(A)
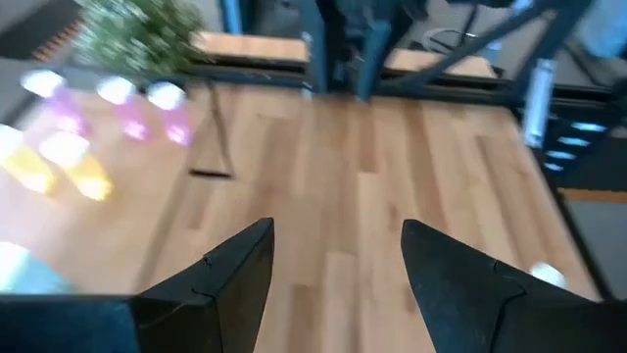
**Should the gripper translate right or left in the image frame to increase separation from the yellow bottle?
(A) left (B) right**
(B)

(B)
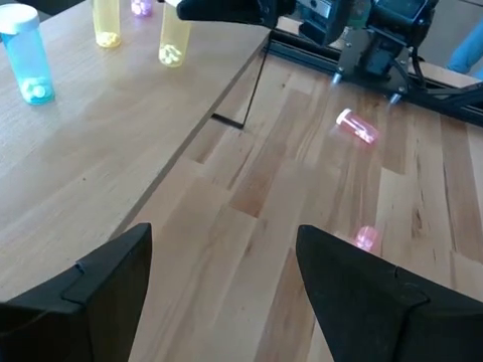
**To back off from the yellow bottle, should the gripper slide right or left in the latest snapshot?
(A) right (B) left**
(A)

